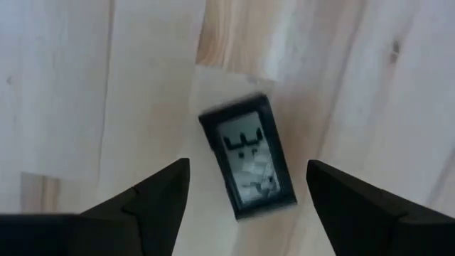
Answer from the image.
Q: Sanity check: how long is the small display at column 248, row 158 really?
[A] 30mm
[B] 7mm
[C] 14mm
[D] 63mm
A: D
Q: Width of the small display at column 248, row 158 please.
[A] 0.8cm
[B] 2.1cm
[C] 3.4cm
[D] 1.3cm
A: C
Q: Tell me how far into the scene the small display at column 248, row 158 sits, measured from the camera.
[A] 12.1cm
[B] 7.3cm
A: A
